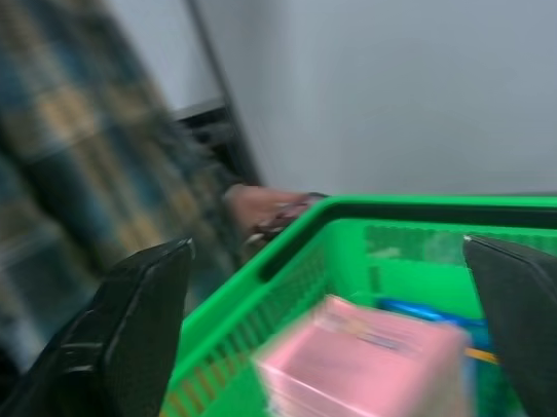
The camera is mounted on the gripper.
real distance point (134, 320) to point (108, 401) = 1.3 centimeters
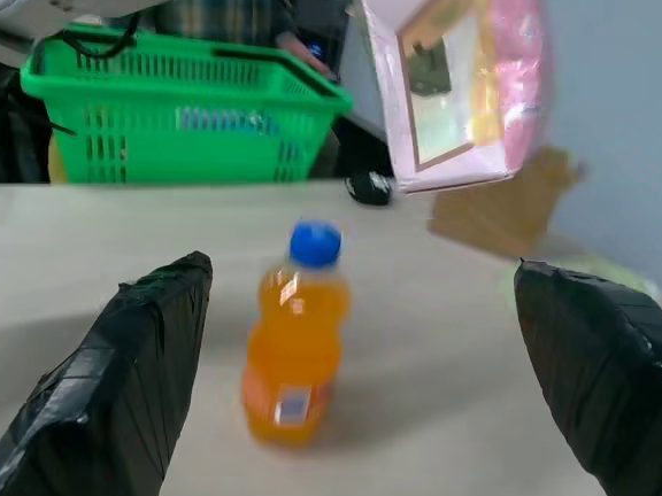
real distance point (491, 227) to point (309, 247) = 38.9 centimeters
